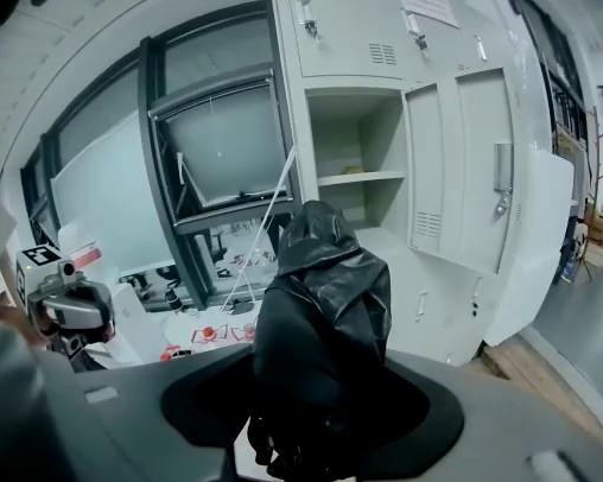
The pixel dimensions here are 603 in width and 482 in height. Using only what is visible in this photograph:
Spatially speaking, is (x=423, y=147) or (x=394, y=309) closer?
(x=423, y=147)

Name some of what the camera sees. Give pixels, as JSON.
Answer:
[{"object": "door", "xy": [486, 223]}]

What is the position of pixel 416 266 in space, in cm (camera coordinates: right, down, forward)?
(34.7, 7.2, 47.9)

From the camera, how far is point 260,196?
133.8cm

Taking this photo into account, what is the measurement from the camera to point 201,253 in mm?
1356

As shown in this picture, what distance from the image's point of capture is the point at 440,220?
35.6cm

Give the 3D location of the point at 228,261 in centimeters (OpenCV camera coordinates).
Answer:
(-58.8, 15.9, 138.8)

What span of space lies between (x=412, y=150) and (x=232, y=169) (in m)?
1.223

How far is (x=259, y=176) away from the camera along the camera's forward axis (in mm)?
1312

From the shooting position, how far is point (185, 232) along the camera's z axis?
45.31 inches

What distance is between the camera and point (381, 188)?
2.043 feet

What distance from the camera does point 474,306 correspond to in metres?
0.531

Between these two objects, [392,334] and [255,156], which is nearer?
[392,334]

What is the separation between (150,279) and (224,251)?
2.851 feet

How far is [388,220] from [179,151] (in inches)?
57.70

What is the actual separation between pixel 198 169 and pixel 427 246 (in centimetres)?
150.4

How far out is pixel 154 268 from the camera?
1.283m

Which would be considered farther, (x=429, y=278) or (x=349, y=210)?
(x=349, y=210)
